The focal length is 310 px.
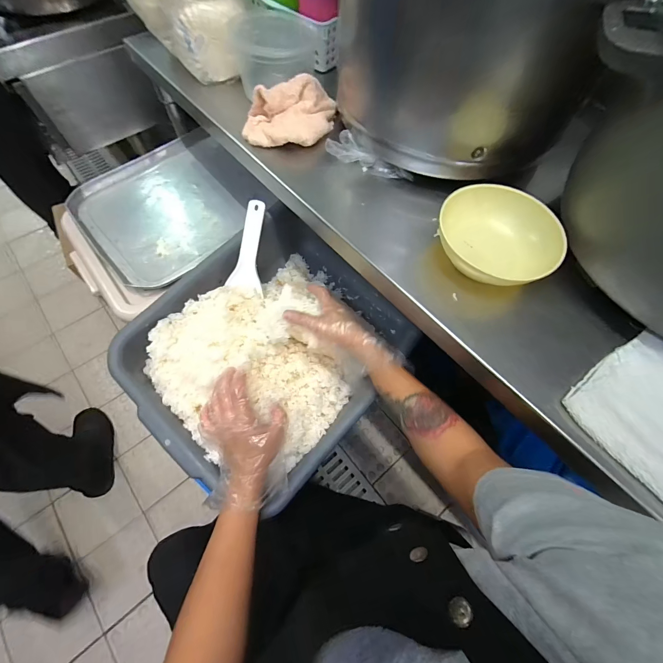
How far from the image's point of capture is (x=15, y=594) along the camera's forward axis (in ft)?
2.42

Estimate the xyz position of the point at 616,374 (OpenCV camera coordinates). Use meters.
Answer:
(0.312, 0.047, 0.344)

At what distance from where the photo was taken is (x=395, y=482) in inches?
41.77

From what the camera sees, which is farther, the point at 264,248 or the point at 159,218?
the point at 159,218

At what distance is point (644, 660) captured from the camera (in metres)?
0.13

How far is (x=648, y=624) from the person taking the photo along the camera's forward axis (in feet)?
0.44

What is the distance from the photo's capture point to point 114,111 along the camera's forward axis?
952 mm

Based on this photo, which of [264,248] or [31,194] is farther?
[31,194]

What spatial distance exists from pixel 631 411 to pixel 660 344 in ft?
0.31

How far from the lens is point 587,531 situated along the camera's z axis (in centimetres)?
18.3

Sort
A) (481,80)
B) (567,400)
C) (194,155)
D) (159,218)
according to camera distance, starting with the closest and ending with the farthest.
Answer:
1. (567,400)
2. (481,80)
3. (159,218)
4. (194,155)

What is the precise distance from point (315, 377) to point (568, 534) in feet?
1.29

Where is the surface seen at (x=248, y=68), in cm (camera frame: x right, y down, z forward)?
(-14.8, -47.0, 56.3)

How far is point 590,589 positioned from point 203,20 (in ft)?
2.67

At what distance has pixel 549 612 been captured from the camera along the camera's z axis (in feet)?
0.53

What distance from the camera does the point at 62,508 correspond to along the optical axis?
1008 millimetres

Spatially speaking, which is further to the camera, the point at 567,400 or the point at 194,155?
the point at 194,155

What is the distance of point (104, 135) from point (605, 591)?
1.39 m

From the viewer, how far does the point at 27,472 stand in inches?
28.16

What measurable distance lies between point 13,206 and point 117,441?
151.5 centimetres

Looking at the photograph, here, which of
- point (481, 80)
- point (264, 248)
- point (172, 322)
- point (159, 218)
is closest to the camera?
point (481, 80)

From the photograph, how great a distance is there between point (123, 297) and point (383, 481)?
36.87 inches

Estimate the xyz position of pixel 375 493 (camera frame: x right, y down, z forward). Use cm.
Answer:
(14.6, 54.6, 105.6)
